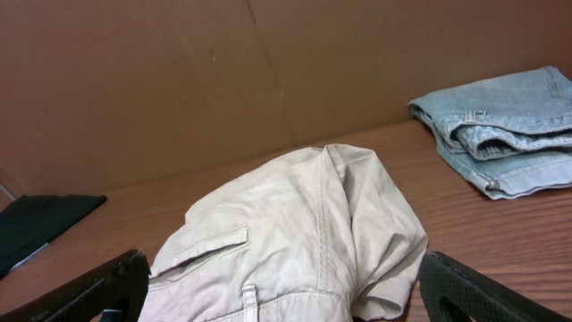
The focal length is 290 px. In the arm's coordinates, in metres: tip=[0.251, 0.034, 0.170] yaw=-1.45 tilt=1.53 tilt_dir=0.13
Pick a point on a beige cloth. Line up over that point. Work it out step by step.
Beige cloth: pixel (297, 247)
Going straight down, the gripper lands: below the picture
Error right in the picture: about -0.020 m
Error up in the picture: about 0.113 m
Picture right, in the arm's axes = (cos(yaw), sin(yaw)) = (cos(-1.45), sin(-1.45)) = (0.121, -0.993)
Picture up, in the arm's axes = (-sin(yaw), cos(yaw)) = (0.993, 0.121)
Move = error right * picture right + error up * picture up = -0.020 * (0.121, -0.993) + 0.113 * (0.993, 0.121) = (0.110, 0.034) m
New position = tip + move = (0.251, 0.034) + (0.110, 0.034) = (0.361, 0.068) m
Distance to move = sqrt(0.110^2 + 0.034^2) = 0.115 m
Lined up already (within 0.02 m)? 0.115 >= 0.02, so no
